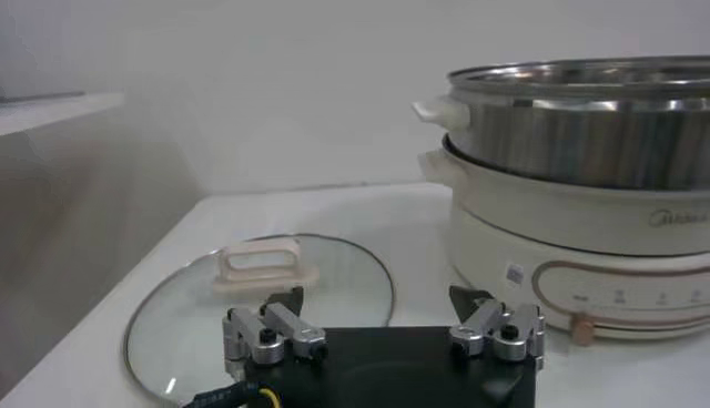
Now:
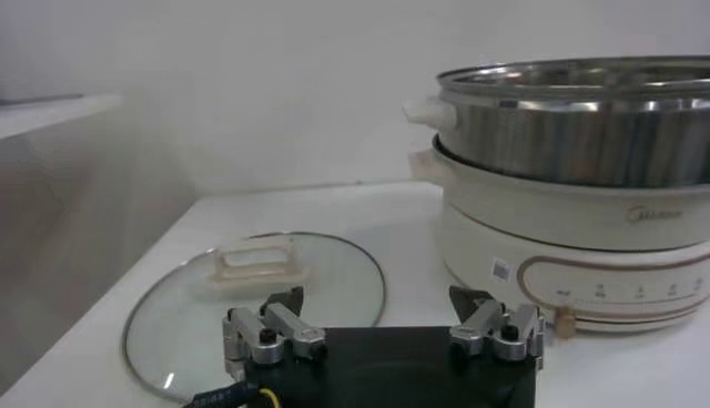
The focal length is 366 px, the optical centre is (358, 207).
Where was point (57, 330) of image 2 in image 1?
[55, 332]
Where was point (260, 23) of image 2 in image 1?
[265, 21]
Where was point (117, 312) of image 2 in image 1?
[117, 315]
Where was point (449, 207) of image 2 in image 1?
[460, 209]
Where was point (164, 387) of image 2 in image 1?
[166, 392]
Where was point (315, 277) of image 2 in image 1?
[321, 280]
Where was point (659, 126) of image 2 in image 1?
[682, 126]
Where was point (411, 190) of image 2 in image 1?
[416, 191]
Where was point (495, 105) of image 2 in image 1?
[509, 104]
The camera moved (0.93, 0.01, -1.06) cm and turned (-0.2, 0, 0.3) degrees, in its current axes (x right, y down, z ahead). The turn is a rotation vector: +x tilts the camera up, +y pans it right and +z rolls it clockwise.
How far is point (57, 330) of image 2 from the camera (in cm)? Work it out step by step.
In image 1: (55, 332)
Lens distortion: small
With the camera's turn undone = (55, 332) rotated by (0.2, 0, -0.3) degrees = (56, 332)
Parallax in y = 332 - 330 = 2 px, too small to triangulate
Depth ≈ 83.9 cm
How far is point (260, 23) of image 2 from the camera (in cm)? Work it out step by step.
In image 1: (265, 21)
Lens distortion: small
With the camera's turn undone = (265, 21) rotated by (0.2, 0, -0.3) degrees = (264, 20)
Parallax in x = 264 - 260 = 4 px, too small to triangulate
Depth ≈ 60.3 cm
